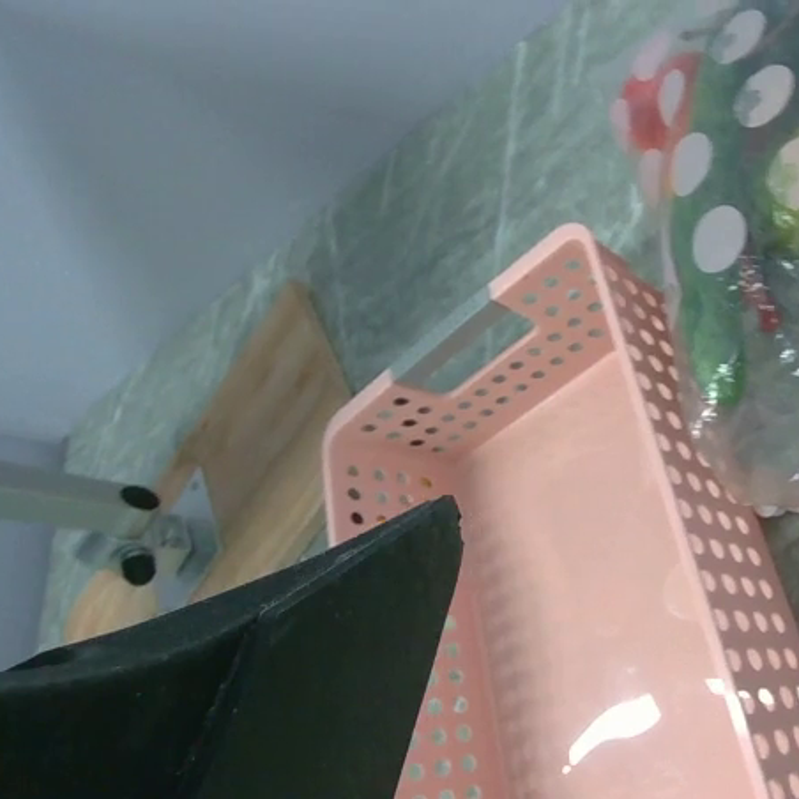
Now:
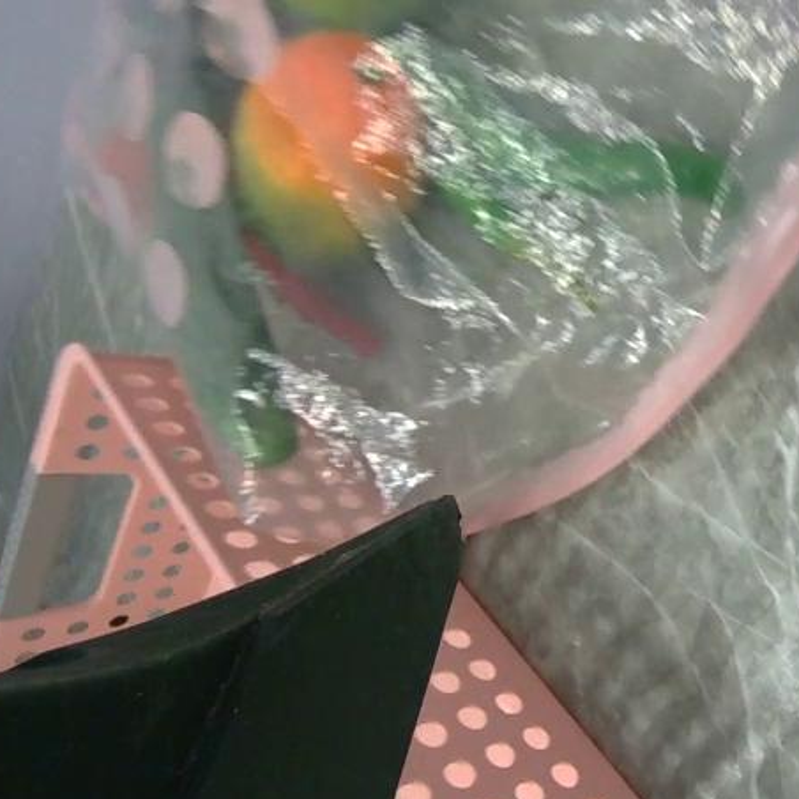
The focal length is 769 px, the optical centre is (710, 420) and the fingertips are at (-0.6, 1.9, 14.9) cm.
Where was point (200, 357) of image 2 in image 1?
[722, 309]
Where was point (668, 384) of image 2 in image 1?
out of view
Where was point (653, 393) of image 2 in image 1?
out of view
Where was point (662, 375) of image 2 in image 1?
out of view
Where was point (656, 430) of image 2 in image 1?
out of view
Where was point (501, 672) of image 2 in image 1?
[787, 629]
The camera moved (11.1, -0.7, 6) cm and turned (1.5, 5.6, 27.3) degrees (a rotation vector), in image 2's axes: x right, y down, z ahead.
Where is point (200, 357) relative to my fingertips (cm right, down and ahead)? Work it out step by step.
Same point in image 1: (722, 309)
Lens distortion: small
Without the rotation = (722, 309) rotated by (-1.5, -5.6, -27.3) degrees = (602, 353)
Shift in x = 602 - 200 = 402 px
Pixels from centre = 602 - 710 = -108 px
Depth = (focal length * move right - pixels from centre * move ahead) / shift = (769 * 11.1 - (-108) * 6) / 402 = (8535.9 - (-648)) / 402 = 9183.9 / 402 = 22.8 cm
Right of the camera = (x - centre x) * depth / focal length = (200 - 710) * 22.8 / 769 = -15.1 cm
Down from the camera = (y - centre y) * depth / focal length = (357 - 420) * 22.8 / 769 = -1.9 cm
From the fingertips = (right, down, depth) - fingertips = (-15.1, -1.9, 22.8) - (-0.6, 1.9, 14.9) = (-14.5, -3.8, 7.9) cm
Between the fingers? no
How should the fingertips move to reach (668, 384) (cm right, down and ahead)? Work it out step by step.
Same point in image 1: out of view, so can't triangulate
Estimated depth: about 21.9 cm
Right of the camera = (x - centre x) * depth / focal length = (668 - 710) * 21.9 / 769 = -1.2 cm
Down from the camera = (y - centre y) * depth / focal length = (384 - 420) * 21.9 / 769 = -1.0 cm
From the fingertips = (right, down, depth) - fingertips = (-1.2, -1.0, 21.9) - (-0.6, 1.9, 14.9) = (-0.6, -2.9, 7.0) cm
Between the fingers? no
